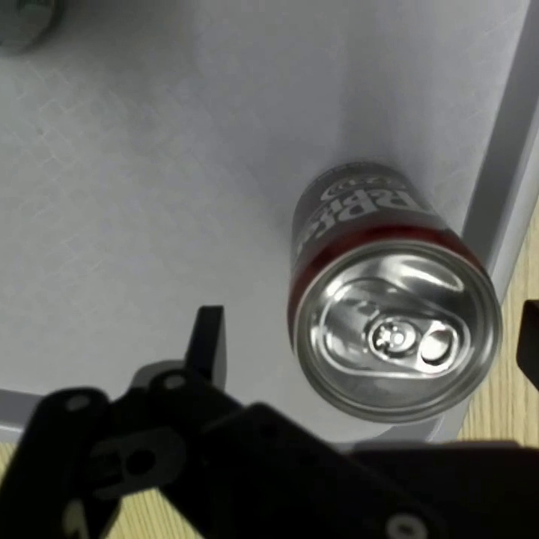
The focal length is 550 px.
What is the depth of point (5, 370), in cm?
27.5
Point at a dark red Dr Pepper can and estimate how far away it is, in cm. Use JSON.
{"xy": [393, 300], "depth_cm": 14.1}
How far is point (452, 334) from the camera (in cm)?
14.2
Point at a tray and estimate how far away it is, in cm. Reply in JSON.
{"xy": [43, 195], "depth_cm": 24.3}
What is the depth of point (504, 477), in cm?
8.7
